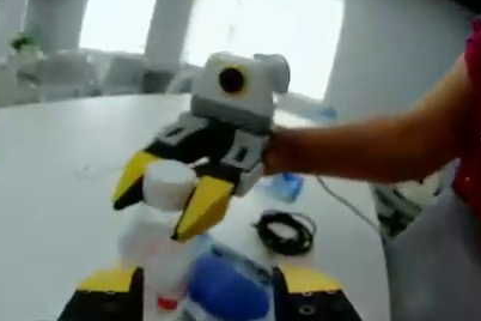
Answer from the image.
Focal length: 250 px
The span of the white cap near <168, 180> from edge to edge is 2.9 cm.
